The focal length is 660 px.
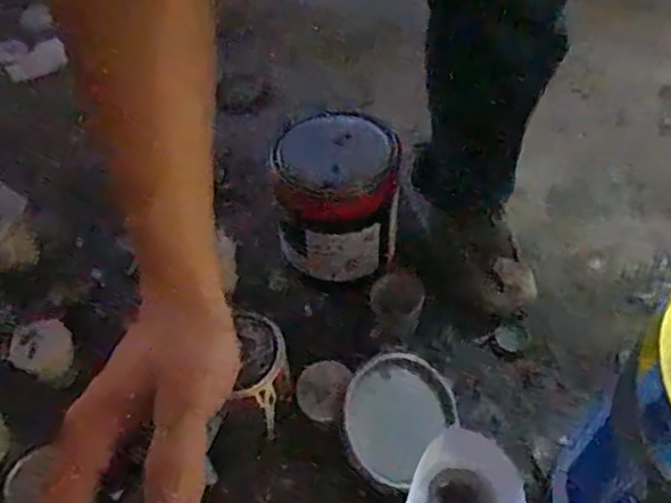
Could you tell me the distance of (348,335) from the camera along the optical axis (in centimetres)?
83.8

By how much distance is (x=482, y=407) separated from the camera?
0.779 metres

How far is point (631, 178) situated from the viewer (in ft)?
3.197

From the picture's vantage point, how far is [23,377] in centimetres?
74.7

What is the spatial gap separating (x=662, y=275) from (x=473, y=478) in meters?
0.408

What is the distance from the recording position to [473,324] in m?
0.820

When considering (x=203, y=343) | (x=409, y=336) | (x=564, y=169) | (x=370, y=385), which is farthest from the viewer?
(x=564, y=169)

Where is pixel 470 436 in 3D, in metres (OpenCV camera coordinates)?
(0.139, 0.191, 0.681)

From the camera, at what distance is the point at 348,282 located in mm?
865

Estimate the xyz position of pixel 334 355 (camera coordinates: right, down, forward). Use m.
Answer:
(-0.001, 0.132, 0.832)

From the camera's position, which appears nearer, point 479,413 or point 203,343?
point 203,343

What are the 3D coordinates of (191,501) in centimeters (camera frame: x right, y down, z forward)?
(-6.2, 10.8, 28.6)

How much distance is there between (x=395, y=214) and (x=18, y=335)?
46.1cm

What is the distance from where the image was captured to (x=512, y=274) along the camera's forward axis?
0.844 metres

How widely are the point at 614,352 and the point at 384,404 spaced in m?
0.306

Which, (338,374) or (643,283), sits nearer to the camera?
(338,374)

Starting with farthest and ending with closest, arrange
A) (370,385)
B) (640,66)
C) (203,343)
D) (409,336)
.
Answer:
(640,66), (409,336), (370,385), (203,343)

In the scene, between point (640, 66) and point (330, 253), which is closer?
point (330, 253)

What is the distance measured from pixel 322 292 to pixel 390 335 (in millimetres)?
112

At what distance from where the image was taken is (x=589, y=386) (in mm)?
788

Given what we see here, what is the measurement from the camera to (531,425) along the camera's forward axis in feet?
2.514

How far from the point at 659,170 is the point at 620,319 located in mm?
281

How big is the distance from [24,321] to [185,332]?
512mm
